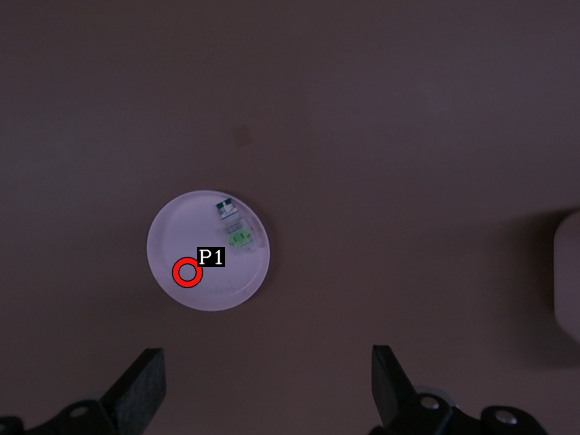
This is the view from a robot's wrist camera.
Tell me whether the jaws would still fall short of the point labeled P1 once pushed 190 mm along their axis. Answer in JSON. {"estimate": true}
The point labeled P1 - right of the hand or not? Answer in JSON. {"estimate": false}
